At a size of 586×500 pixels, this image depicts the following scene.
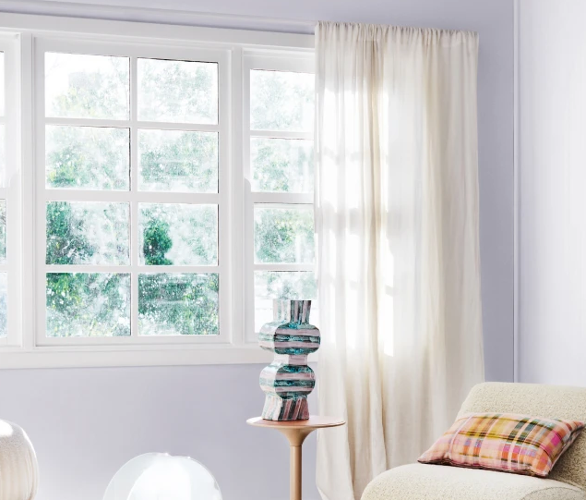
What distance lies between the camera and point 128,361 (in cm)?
478

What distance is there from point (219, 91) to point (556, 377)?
215 centimetres

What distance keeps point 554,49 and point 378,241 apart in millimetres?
1271

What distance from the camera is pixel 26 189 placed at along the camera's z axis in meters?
4.73

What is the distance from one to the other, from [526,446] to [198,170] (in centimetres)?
214

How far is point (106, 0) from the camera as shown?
4836 mm

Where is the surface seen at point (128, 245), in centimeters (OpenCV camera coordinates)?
(-78, -2, 490)

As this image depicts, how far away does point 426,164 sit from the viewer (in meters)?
5.14

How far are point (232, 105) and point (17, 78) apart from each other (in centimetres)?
100

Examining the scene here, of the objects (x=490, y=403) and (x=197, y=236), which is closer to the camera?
(x=490, y=403)

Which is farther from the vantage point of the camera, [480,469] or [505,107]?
[505,107]

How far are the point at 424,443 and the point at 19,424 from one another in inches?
75.8

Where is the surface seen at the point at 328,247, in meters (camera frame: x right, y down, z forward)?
(0.17, -0.01, 4.96)

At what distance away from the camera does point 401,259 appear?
5.08 meters

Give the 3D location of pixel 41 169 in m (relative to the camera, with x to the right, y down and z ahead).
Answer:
(-1.15, -0.37, 4.77)

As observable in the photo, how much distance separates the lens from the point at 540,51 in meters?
5.20

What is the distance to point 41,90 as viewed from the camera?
4808 millimetres

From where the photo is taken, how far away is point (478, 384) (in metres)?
4.35

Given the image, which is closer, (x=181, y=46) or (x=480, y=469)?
(x=480, y=469)

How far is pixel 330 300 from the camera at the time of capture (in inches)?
194

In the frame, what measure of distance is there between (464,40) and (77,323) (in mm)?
2387
